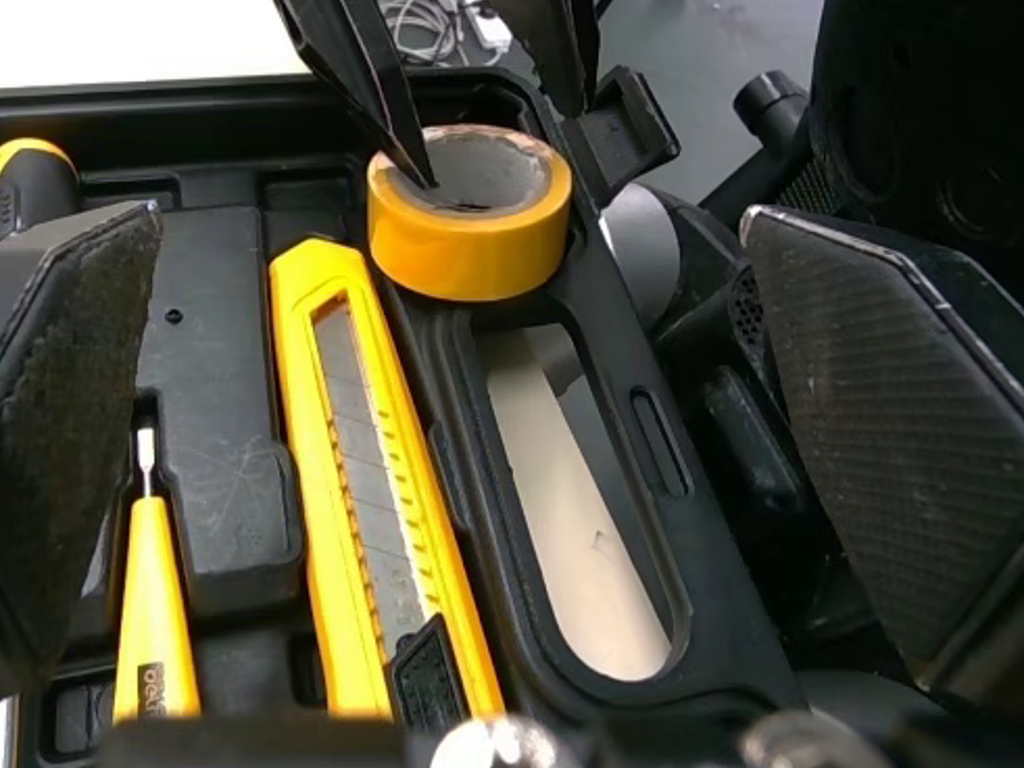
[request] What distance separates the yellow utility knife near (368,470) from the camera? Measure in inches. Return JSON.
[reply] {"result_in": 7.1}
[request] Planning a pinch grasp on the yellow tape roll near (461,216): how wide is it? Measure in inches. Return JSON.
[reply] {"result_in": 1.9}
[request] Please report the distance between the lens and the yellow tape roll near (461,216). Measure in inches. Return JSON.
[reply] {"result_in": 7.7}
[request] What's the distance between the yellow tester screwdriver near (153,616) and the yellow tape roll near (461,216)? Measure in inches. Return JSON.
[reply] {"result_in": 4.2}
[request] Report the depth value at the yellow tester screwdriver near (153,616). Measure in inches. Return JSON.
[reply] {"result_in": 6.0}
